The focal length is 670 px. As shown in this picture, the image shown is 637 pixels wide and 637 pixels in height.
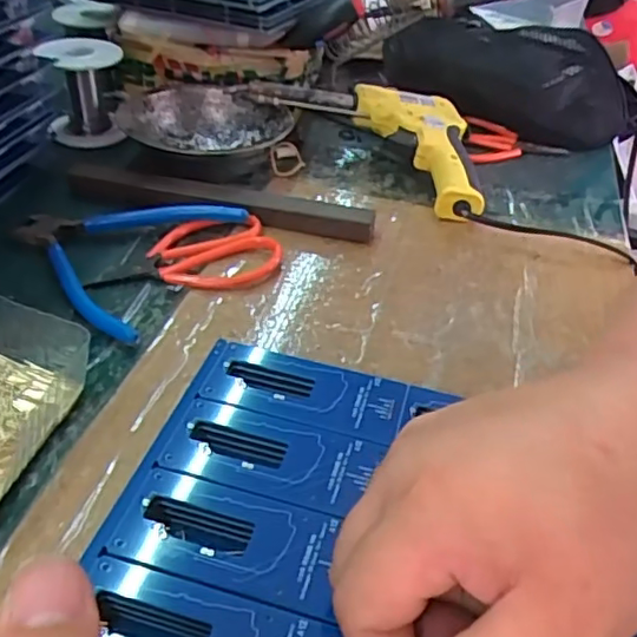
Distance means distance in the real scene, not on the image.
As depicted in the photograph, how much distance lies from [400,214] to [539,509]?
1.087 ft

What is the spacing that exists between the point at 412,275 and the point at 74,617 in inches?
11.94

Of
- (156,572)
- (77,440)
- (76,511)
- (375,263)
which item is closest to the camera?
(156,572)

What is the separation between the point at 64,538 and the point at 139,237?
0.221 metres

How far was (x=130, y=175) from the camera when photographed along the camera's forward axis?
472 millimetres

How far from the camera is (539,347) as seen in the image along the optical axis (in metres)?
0.371

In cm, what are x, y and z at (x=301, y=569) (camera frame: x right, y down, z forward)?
(-0.6, 9.0, 24.0)

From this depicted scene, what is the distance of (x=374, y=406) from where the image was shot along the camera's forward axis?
0.997ft

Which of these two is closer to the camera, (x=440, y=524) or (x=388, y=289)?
(x=440, y=524)

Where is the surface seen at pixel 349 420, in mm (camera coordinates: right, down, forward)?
(14, 45, 296)

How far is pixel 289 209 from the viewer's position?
17.62 inches

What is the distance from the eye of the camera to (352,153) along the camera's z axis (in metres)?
0.553

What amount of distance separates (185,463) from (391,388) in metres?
0.100

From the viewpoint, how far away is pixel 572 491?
17.5 centimetres

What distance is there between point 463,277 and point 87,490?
0.836 feet

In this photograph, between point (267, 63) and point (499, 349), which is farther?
point (267, 63)

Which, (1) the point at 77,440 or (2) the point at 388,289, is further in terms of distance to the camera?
(2) the point at 388,289

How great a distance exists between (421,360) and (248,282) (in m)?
0.113

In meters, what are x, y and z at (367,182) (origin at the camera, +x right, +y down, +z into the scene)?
(0.038, -0.105, 0.515)

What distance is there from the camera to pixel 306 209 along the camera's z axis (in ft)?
1.462

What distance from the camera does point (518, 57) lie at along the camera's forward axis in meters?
0.627

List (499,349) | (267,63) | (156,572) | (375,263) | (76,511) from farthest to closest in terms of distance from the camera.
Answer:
(267,63) → (375,263) → (499,349) → (76,511) → (156,572)

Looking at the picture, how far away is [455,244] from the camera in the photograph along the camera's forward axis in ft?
1.495
